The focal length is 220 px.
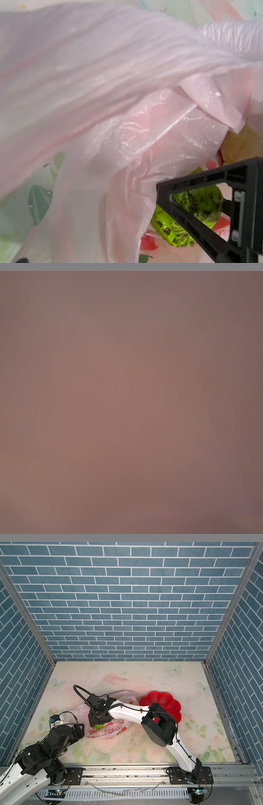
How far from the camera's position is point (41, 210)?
17.5 centimetres

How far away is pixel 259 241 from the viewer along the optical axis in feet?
0.347

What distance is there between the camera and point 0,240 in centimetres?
15.6

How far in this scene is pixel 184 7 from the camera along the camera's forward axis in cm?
35.0

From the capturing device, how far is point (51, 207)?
170mm

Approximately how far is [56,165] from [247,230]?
0.149 m

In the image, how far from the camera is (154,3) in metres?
0.318

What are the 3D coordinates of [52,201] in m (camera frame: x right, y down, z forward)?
(-0.065, 0.054, 0.174)

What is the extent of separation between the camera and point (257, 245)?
0.348 ft

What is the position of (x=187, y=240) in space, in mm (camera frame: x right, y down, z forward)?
(41, 75, 161)

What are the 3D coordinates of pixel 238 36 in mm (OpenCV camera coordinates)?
(62, -51, 133)

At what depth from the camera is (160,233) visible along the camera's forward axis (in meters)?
0.158

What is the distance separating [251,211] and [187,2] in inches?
13.18

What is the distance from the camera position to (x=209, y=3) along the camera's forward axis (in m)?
0.386
